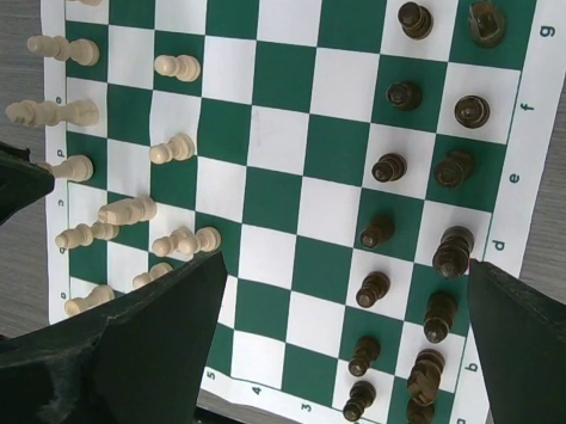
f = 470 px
Up or down in the image: which way must the dark brown pawn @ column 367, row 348 move to reach the green-and-white checked board @ column 284, row 11?
up

in the photo, which way should the gripper shift sideways to get in line with the dark brown pawn?
right

Does a forward translation of 50 mm carry the gripper's fingertips past the point level with the dark brown pawn? True or false?
true

Which horizontal way, in image terms, does the green-and-white checked board @ column 284, row 11 need to be moved to align with the gripper?
right

